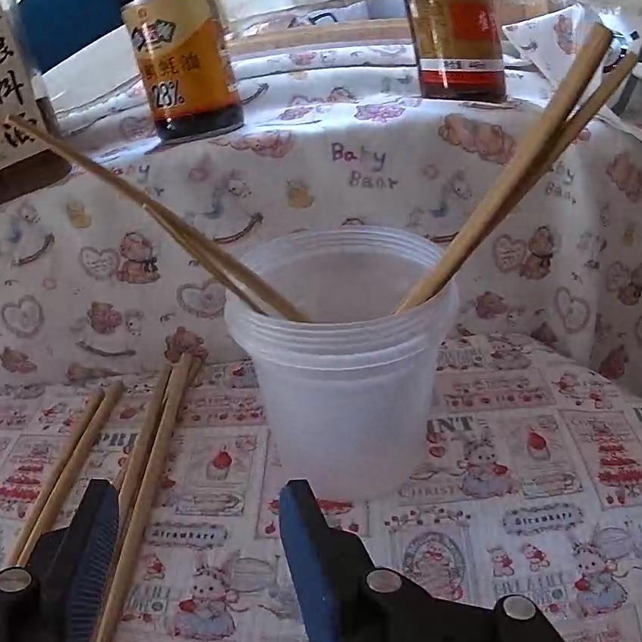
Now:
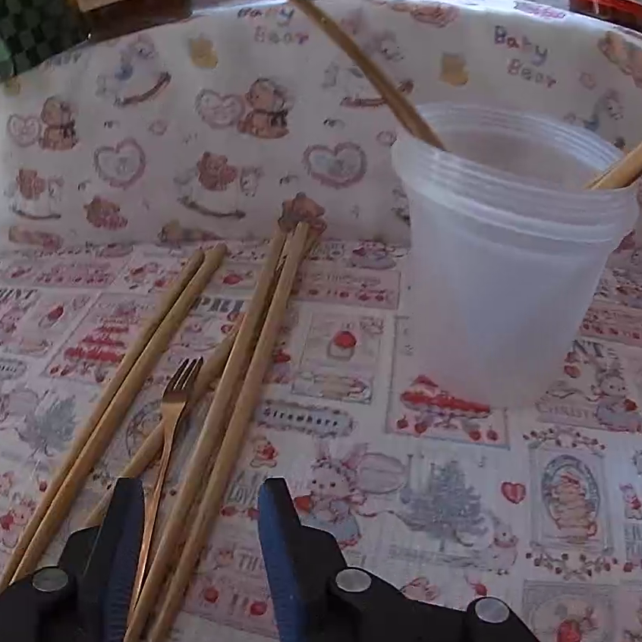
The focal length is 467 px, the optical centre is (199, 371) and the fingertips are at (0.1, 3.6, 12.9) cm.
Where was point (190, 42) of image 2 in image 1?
[66, 206]
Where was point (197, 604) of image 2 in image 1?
out of view
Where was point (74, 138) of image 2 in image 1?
out of view
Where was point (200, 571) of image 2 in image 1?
out of view
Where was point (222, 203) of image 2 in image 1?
[114, 344]
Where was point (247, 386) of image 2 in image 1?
[137, 513]
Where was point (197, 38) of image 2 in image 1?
[71, 201]
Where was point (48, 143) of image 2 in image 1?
out of view
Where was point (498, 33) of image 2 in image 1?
[335, 150]
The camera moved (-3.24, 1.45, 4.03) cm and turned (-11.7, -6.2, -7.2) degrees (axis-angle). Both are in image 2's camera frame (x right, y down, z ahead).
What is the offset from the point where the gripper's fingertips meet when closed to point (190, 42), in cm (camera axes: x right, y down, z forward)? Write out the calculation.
Match in image 1: (66, 206)
Lens distortion: too large to triangulate
Depth by eye ≈ 20.4 cm
Right of the camera ≈ -0.5 cm
Down from the camera ≈ -17.5 cm
From the fingertips = (right, down, depth) − fingertips = (-0.5, -17.5, 20.4) − (0.1, 3.6, 12.9) = (-0.6, -21.1, 7.5) cm
Would closing now pinch that exact spot? no
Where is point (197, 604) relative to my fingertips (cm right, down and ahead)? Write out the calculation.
Match in image 1: out of view, so can't triangulate
Depth by eye ≈ 14.3 cm
Right of the camera ≈ -0.1 cm
Down from the camera ≈ 7.8 cm
From the fingertips = (right, down, depth) − fingertips = (-0.1, 7.8, 14.3) − (0.1, 3.6, 12.9) = (-0.2, 4.2, 1.4) cm
Would closing now pinch that exact spot? no
